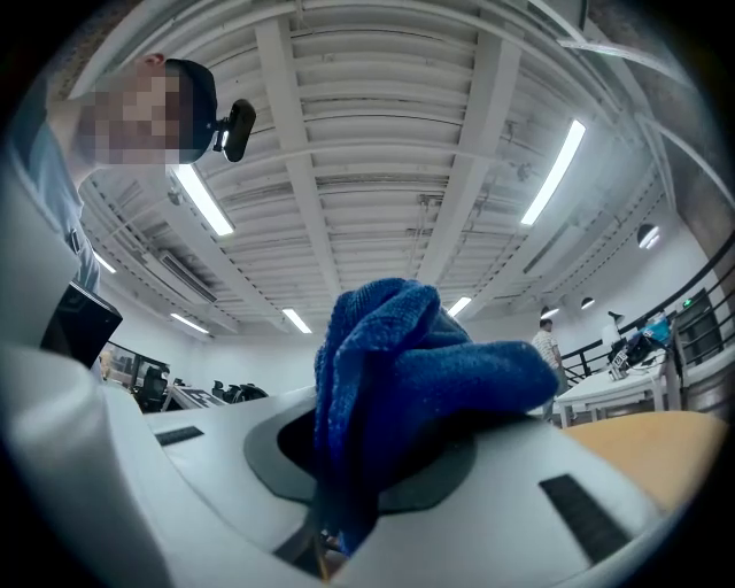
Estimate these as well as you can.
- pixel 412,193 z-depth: 5.7 feet
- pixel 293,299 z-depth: 11.4 feet
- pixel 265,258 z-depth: 7.9 feet
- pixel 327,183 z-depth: 5.1 feet
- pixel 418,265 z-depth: 9.3 feet
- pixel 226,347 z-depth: 12.4 feet
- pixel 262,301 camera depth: 10.8 feet
